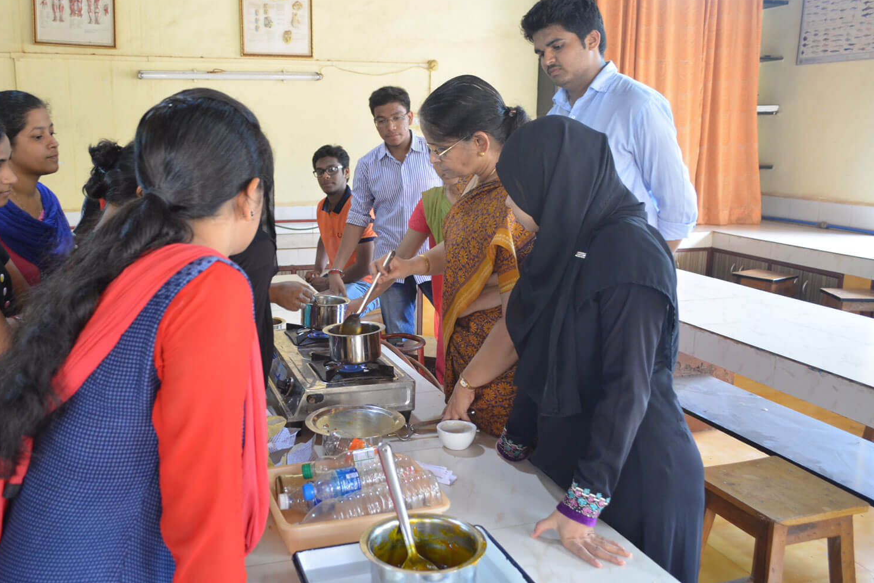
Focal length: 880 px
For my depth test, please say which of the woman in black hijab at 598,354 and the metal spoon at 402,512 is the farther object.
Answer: The woman in black hijab
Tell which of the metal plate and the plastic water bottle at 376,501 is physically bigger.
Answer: The plastic water bottle
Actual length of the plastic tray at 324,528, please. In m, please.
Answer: 0.34 m
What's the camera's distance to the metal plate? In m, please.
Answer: 2.18 m
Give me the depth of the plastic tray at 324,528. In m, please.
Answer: 1.72 m
